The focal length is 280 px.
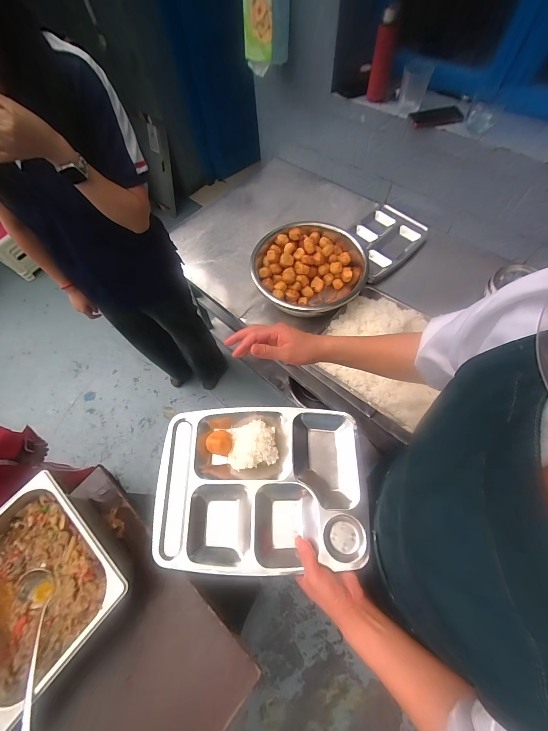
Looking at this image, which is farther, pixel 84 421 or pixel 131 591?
pixel 84 421

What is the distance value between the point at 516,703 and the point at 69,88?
956mm

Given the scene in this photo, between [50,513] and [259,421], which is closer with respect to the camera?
[259,421]

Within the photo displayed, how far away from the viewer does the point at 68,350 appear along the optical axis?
1.787 meters

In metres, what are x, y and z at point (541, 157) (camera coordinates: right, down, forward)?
(0.790, -0.612, 0.823)

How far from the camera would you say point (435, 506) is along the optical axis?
0.729 ft

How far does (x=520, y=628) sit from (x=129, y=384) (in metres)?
1.802

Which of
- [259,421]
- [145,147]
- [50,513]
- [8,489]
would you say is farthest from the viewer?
[145,147]

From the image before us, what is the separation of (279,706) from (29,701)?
3.351 ft

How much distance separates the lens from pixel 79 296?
3.040 ft

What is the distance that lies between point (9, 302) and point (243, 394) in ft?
6.294

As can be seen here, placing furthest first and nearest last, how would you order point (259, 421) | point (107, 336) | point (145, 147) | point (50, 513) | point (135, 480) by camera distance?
point (145, 147)
point (107, 336)
point (135, 480)
point (50, 513)
point (259, 421)

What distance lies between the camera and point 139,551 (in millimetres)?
665

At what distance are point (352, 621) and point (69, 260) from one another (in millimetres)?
965

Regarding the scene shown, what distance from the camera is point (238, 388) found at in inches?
62.02

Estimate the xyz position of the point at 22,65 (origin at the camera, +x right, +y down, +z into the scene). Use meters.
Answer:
(-0.439, -0.523, 0.487)

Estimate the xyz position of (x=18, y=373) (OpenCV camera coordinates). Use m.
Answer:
(-1.620, 0.053, 1.767)

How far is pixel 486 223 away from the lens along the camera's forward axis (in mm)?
973

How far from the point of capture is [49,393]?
1676 mm

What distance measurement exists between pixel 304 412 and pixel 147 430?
1.276 metres

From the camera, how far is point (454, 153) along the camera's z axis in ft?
2.992

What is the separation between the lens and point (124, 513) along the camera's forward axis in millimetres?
697
